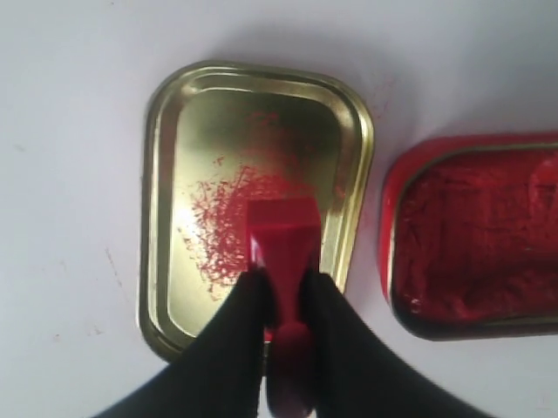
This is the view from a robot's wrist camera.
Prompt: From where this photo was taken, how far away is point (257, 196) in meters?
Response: 0.171

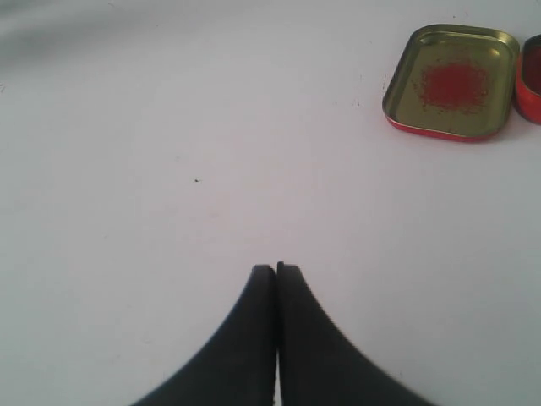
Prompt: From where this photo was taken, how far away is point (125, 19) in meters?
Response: 0.508

